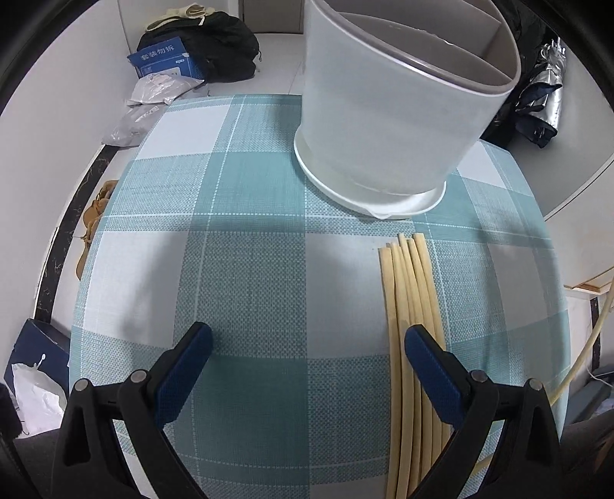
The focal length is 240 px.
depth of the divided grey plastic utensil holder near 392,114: 3.0 inches
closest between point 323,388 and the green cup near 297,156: Not in view
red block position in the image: No red block visible
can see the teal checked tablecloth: Yes
